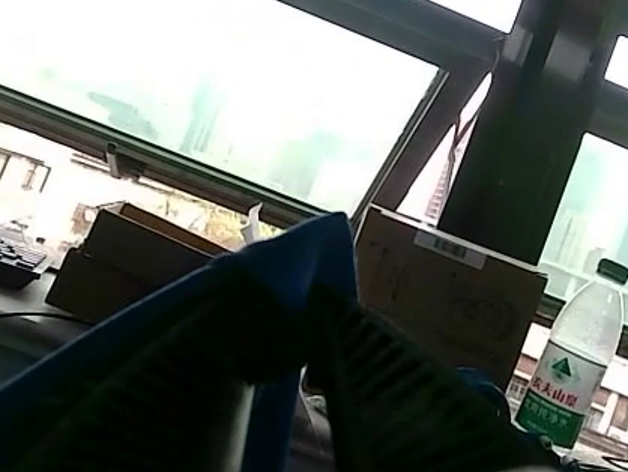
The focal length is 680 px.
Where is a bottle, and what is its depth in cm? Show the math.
Pixel: (586, 329)
Endpoints: (542, 432), (617, 263)
Size in the image = √((617 - 542)² + (432 - 263)²) = 185 px
Real size ≈ 19.6 cm
Depth = focal length × real size / size in the image = 680 × 19.6 / 185 = 72.0 cm
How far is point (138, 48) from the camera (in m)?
0.965
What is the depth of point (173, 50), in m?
0.960
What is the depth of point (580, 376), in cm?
70.2
